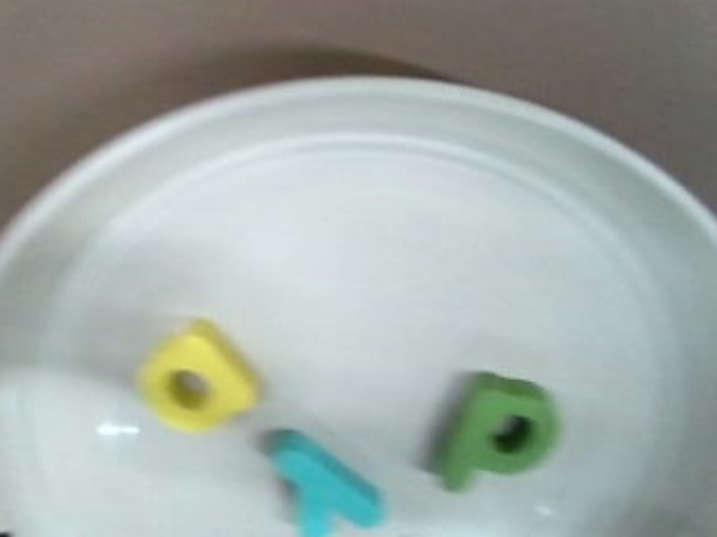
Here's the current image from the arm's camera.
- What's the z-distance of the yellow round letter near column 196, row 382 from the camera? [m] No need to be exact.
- About 0.21 meters.
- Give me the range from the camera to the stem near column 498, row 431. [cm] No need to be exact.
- About 22 centimeters.
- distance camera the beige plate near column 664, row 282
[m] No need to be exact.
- About 0.19 meters.
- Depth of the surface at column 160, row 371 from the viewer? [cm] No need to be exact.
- About 20 centimeters.
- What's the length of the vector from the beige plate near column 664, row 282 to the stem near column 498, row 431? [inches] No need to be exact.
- About 2 inches.
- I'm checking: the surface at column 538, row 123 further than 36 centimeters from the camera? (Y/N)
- N.
